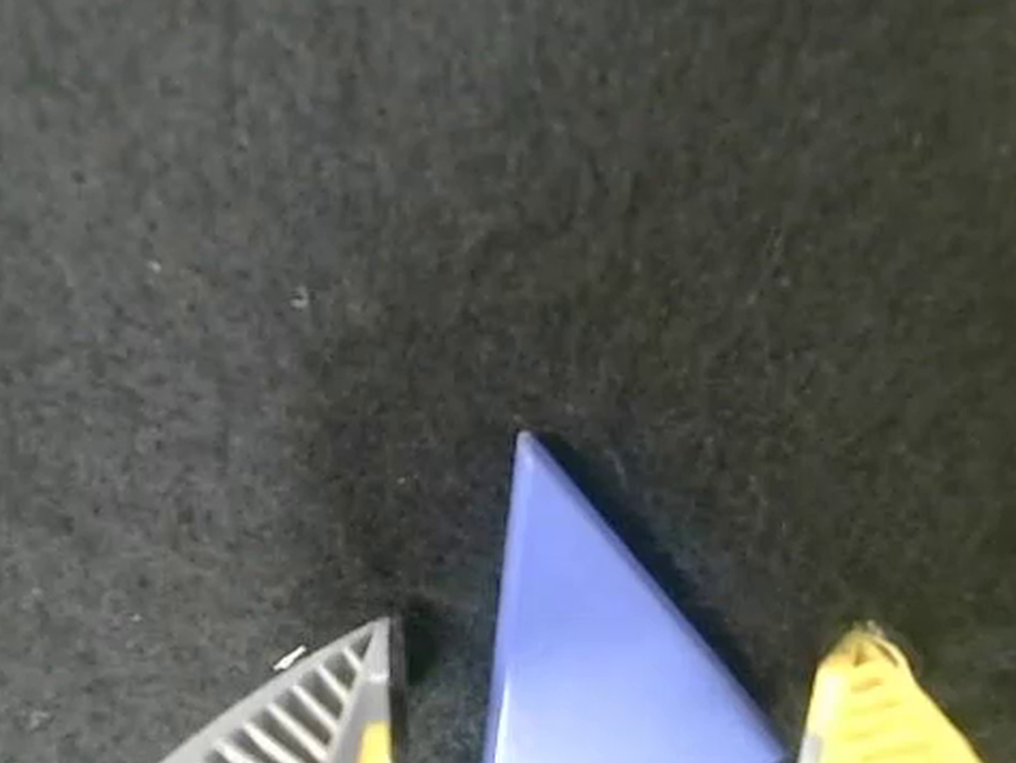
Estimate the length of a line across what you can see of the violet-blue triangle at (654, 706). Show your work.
Real size ≈ 3.3 cm
Edges: (489, 689), (766, 718)
Size in the image = √((766 − 489)² + (718 − 689)²) = 279 px
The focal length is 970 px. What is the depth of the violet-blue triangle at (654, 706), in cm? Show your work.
Distance = focal length × real size ÷ size in the image = 970 × 3.3 ÷ 279 = 11.5 cm
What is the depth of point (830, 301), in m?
0.104
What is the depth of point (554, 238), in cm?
10.4
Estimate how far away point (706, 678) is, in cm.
11.5
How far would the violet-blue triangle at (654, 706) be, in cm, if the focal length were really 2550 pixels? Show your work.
Distance = focal length × real size ÷ size in the image = 2550 × 3.3 ÷ 279 = 30.2 cm
